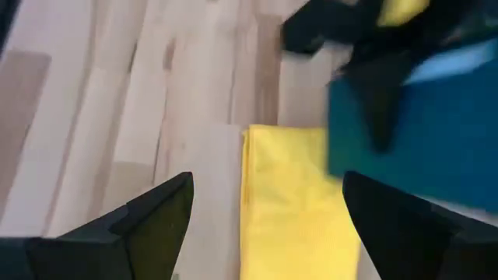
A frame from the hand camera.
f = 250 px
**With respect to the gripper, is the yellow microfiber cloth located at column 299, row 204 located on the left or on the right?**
In the photo, the yellow microfiber cloth located at column 299, row 204 is found to the right of the gripper.

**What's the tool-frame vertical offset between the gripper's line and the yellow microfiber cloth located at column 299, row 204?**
To bring the jaws onto the yellow microfiber cloth located at column 299, row 204 vertically in the wrist view, the gripper should travel 10.1 centimeters down.

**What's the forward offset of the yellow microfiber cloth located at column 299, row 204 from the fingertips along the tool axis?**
Looking down the gripper's axis, the fingertips are behind the yellow microfiber cloth located at column 299, row 204 by 13.2 centimeters.

